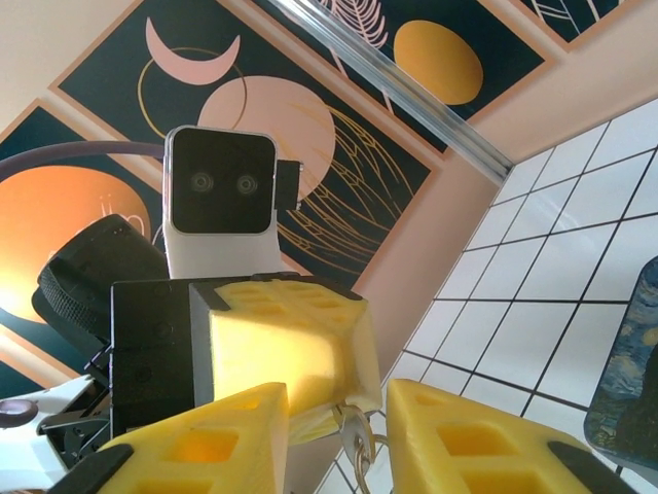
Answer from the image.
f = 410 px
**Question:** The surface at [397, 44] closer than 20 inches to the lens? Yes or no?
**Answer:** no

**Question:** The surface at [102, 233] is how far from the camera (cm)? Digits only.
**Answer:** 21.9

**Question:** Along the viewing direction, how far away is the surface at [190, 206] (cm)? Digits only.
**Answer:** 16.2

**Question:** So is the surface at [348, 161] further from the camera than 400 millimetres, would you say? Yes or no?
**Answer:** yes

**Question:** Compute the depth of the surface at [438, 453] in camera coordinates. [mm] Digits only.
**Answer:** 61

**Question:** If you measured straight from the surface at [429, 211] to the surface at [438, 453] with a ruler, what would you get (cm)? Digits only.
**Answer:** 75.9

